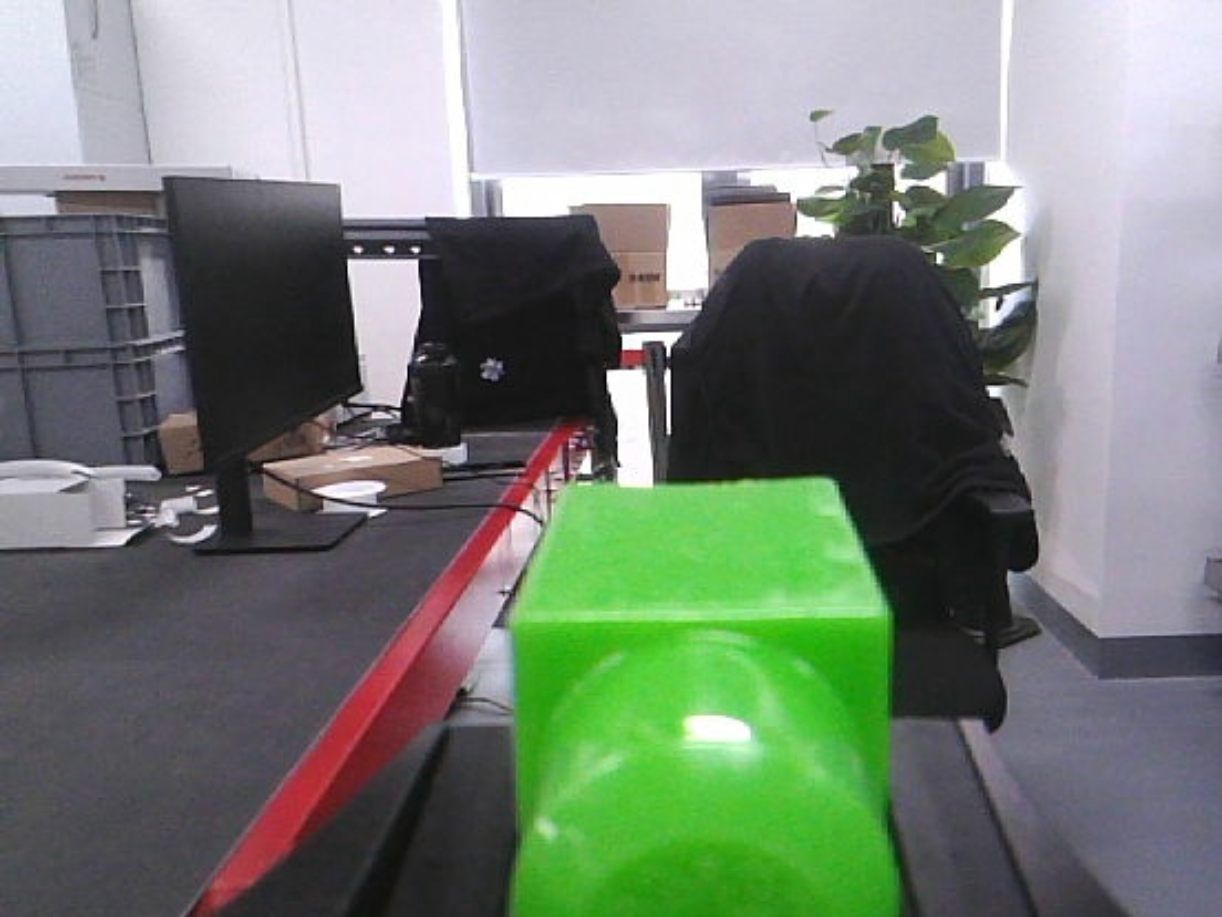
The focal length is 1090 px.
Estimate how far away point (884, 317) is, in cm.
200.5
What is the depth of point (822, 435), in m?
2.009
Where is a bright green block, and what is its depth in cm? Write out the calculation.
Position in the image: (705, 709)
Opposite edges: (516, 770), (891, 770)
Span in pixels = 891 - 516 = 375 px
Physical span ≈ 2.9 cm
Distance from the camera = focal length × physical span / span in pixels = 1090 × 2.9 / 375 = 8.4 cm
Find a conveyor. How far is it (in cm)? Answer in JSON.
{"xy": [156, 689], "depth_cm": 96.8}
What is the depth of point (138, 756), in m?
0.843
